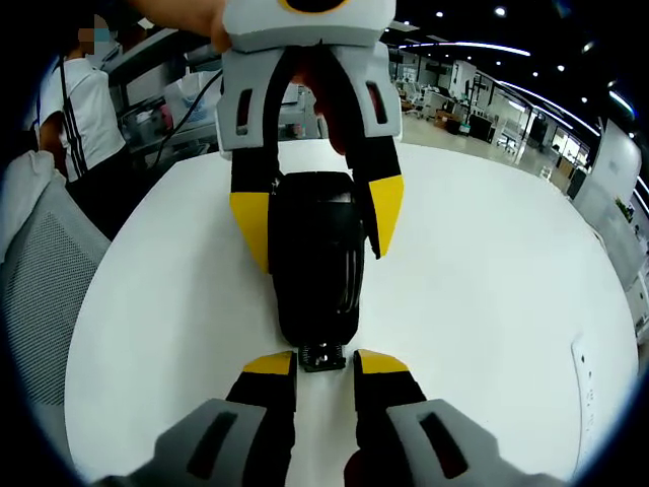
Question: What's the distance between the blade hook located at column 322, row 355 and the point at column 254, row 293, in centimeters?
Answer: Roughly 7.4cm

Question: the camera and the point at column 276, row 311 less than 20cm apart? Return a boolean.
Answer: True

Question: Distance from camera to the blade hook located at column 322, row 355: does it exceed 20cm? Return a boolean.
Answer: False

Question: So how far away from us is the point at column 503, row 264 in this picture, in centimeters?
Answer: Roughly 17.6cm

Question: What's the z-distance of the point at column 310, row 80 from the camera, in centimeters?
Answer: Roughly 10.2cm

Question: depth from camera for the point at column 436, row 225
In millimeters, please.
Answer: Roughly 212mm

